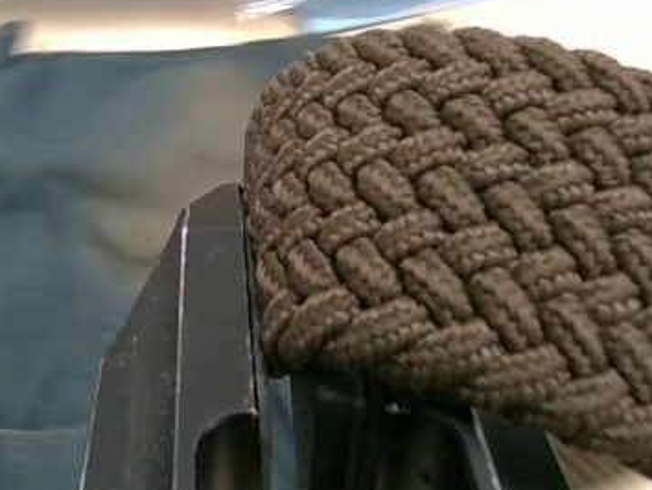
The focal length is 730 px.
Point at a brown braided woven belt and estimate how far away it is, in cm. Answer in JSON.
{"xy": [542, 273], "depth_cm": 6.0}
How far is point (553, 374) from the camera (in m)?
0.06
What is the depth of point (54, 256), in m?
0.32
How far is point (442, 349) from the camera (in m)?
0.06
